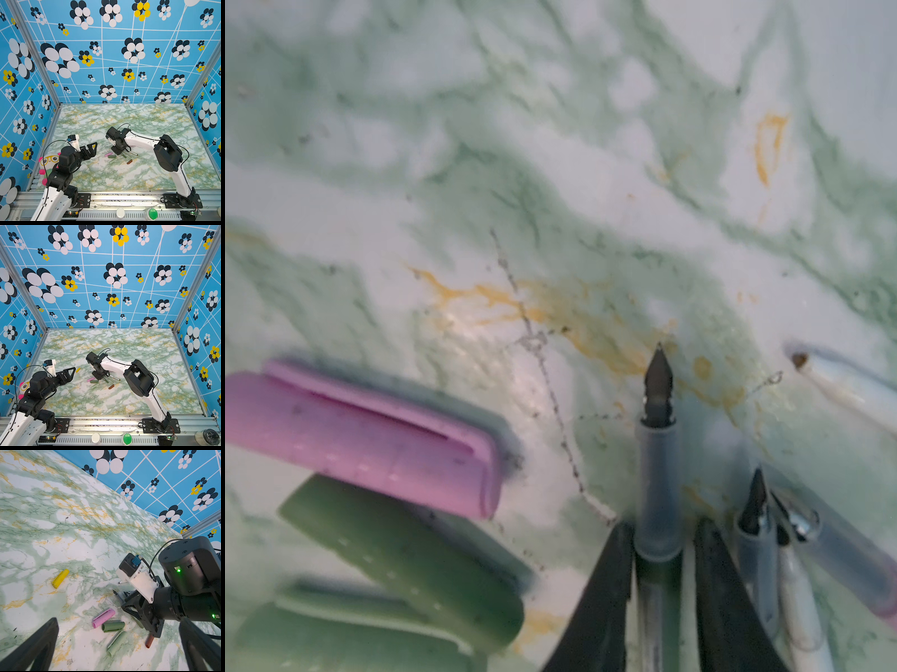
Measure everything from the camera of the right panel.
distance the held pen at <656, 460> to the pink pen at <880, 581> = 68 mm.
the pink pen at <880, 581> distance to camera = 80 mm.
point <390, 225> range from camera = 87 mm.
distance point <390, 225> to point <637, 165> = 52 mm.
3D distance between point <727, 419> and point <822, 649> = 67 mm.
